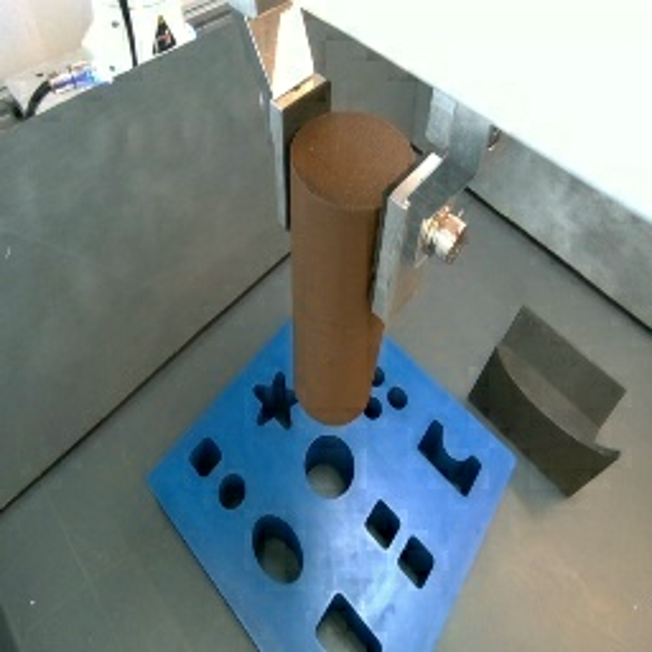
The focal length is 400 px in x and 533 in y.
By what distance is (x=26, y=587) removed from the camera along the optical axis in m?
0.33

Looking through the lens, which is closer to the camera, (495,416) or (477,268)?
(495,416)

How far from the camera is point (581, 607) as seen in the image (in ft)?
1.12

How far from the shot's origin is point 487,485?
33.9cm

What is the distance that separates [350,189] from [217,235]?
0.37 m

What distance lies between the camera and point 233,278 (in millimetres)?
486

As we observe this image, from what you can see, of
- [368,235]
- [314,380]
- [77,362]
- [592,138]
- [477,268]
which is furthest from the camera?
[477,268]

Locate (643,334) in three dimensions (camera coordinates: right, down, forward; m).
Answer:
(0.405, 0.006, 0.493)

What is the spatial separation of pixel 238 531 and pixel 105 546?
5.13 inches

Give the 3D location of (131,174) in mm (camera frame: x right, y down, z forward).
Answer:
(-189, -117, 400)

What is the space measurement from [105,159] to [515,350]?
18.25 inches

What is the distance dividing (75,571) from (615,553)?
48.1 cm

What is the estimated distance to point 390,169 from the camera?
0.13 metres

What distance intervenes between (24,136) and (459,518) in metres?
0.44

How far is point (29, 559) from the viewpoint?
1.105ft

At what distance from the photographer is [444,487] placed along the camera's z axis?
0.34 meters

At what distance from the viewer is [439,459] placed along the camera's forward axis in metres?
0.36

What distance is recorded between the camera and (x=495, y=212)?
589 millimetres

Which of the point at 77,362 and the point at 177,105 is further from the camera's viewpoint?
the point at 177,105

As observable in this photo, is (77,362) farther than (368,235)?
Yes

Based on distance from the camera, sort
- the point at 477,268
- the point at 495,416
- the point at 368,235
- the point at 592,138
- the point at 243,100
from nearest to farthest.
1. the point at 592,138
2. the point at 368,235
3. the point at 495,416
4. the point at 243,100
5. the point at 477,268

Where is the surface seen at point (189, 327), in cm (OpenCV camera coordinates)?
(-14.8, -0.1, 45.9)

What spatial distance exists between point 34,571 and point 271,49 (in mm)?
376
